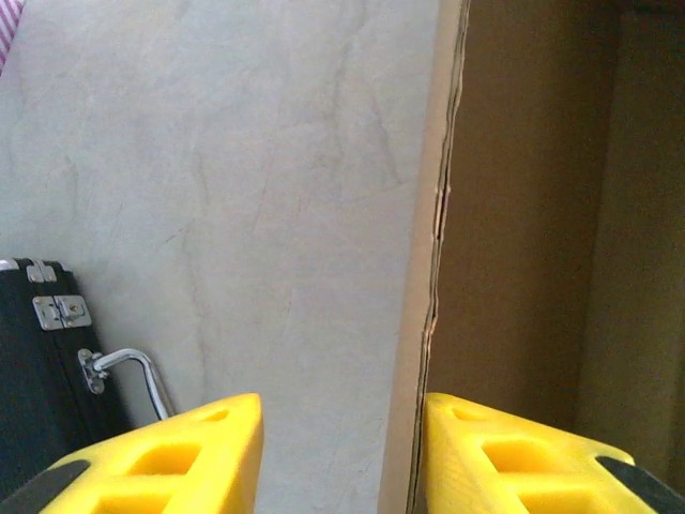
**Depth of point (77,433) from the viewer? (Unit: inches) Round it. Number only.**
11

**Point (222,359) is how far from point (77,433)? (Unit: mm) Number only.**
106

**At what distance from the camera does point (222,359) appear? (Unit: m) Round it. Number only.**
0.31

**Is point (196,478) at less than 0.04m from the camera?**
Nope

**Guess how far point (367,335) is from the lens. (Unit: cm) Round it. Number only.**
28

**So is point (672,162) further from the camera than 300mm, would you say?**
Nope

